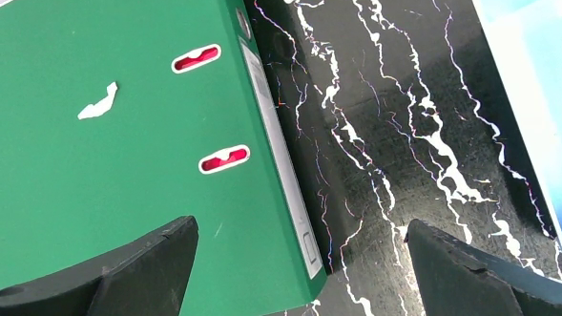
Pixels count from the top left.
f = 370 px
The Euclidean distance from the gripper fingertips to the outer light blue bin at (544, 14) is 23.2 cm.
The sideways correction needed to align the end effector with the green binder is 13.4 cm to the left.
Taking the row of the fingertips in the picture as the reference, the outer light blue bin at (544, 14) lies above it.
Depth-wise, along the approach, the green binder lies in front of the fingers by 13.5 cm.
